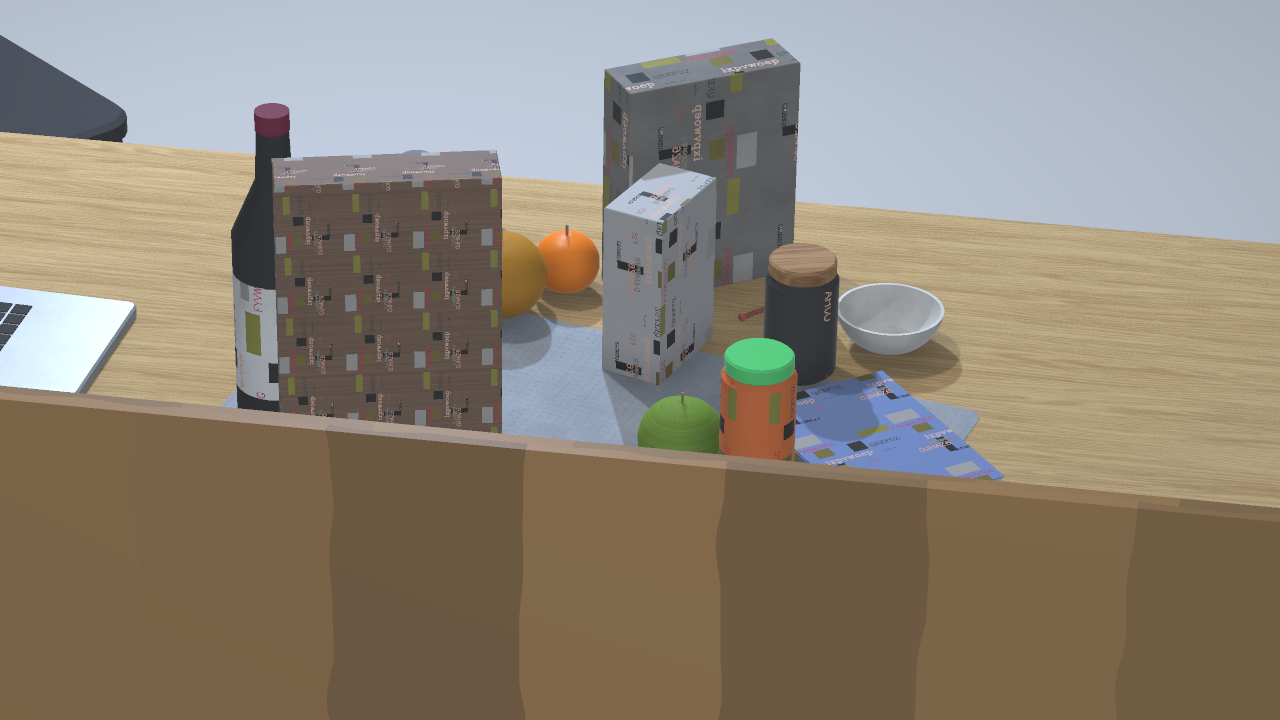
Compute the norm of the vector from the bowl @ [889, 317] to the box @ [390, 287]. Tell me briefly. 1.9 ft
Compute the norm of the vector from the surface at [455, 111] to the jar @ [804, 307]. Tell me briefly. 6.7 ft
Compute the norm of the vector from the surface at [367, 415] to the surface at [419, 271]. Tell me briefly. 0.5 ft
Compute the norm of the vector from the surface at [1192, 674] to the surface at [516, 277]. Tell me briefly. 2.9 ft
Compute the norm of the vector from the surface at [492, 713] to the surface at [407, 325]. Tell me briefly. 1.3 ft
distance from camera to the box @ [390, 287]? Tell me briefly. Roughly 11.3 ft.
What distance separates the jar @ [804, 307] from the camera? Tell me briefly. 12.1 ft.
Is the surface at [1192, 674] nearer to the camera than the bowl @ [889, 317], or the other way round? Tell me briefly. The surface at [1192, 674] is in front.
